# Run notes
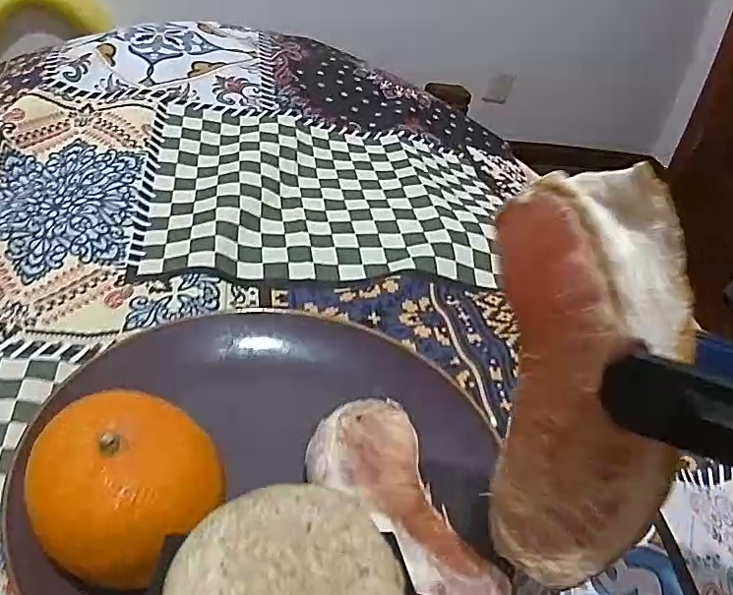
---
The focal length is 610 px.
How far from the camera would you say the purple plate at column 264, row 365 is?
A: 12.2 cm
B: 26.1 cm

B: 26.1 cm

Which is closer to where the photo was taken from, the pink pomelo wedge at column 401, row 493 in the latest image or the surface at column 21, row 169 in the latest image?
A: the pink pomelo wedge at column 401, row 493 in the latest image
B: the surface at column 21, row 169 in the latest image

A: the pink pomelo wedge at column 401, row 493 in the latest image

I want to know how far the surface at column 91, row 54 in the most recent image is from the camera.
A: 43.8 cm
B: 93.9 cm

A: 43.8 cm

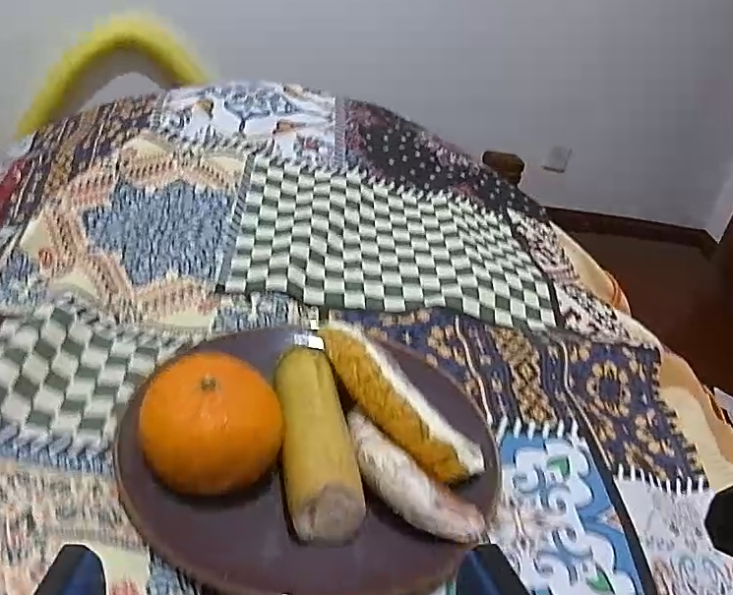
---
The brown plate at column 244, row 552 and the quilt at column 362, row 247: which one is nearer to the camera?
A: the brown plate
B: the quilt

A: the brown plate

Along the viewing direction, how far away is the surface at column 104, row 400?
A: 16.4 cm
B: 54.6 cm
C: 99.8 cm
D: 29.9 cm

D: 29.9 cm

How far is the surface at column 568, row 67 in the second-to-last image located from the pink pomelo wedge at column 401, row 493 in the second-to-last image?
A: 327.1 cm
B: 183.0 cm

B: 183.0 cm

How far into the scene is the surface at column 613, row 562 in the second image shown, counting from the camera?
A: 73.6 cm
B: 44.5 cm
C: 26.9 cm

C: 26.9 cm

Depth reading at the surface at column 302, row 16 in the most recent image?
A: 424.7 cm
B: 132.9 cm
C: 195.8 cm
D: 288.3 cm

B: 132.9 cm

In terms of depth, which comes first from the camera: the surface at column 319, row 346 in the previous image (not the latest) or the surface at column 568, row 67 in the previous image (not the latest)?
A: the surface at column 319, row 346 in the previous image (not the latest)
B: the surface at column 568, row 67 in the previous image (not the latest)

A: the surface at column 319, row 346 in the previous image (not the latest)

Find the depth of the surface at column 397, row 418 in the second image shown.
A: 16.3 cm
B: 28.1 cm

B: 28.1 cm

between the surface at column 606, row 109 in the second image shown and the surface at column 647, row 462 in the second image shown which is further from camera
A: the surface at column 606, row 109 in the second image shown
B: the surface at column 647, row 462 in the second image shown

A: the surface at column 606, row 109 in the second image shown

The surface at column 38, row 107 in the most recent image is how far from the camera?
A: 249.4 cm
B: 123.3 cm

B: 123.3 cm

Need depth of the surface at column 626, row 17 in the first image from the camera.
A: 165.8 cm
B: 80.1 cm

A: 165.8 cm

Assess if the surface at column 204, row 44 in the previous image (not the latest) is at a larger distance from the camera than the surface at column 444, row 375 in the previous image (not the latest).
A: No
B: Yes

B: Yes

